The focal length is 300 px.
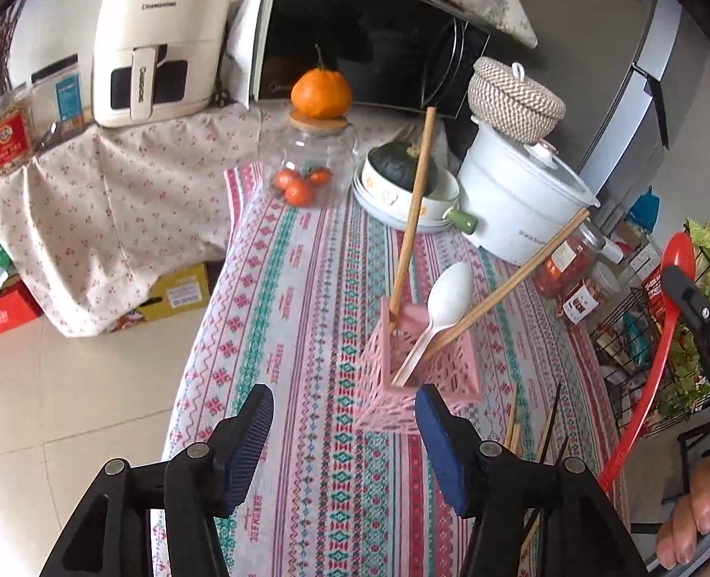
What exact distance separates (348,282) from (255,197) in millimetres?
210

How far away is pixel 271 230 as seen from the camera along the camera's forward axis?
38.5 centimetres

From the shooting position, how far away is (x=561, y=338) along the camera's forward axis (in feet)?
1.326

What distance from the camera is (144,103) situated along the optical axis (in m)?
0.291

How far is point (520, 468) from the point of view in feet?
0.205

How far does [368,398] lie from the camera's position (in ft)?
0.716

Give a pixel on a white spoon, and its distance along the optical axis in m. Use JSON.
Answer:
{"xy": [441, 305], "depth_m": 0.219}

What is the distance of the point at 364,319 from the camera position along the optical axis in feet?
1.090

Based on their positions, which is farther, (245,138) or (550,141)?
(550,141)

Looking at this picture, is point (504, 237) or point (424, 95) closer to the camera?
point (504, 237)

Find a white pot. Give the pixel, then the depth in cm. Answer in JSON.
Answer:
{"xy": [517, 202], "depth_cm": 38.9}

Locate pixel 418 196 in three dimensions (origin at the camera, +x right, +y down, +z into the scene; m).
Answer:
(0.037, -0.054, 0.168)

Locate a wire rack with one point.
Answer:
(630, 350)

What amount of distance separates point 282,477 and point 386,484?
9.0 centimetres

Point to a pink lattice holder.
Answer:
[418, 369]

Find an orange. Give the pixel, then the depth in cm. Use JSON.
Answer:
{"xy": [320, 98], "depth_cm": 33.2}

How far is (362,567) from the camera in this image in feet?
0.550

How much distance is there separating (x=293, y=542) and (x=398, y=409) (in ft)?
0.463

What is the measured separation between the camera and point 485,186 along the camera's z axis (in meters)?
0.419

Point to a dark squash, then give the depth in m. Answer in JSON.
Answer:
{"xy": [399, 167], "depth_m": 0.395}

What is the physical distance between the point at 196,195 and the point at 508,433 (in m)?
0.629

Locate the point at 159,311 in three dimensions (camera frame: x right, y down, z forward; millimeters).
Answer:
(-430, 43, 564)

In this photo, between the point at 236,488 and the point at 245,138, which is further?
the point at 245,138
